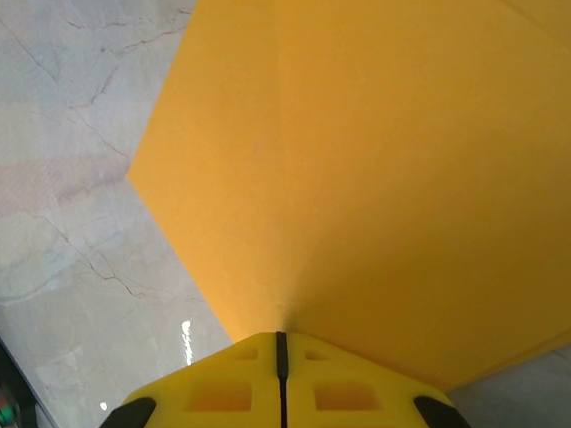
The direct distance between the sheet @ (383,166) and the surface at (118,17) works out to 8.1 centimeters.
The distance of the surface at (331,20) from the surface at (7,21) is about 14.2 centimeters.
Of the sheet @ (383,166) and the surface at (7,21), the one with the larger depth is the surface at (7,21).
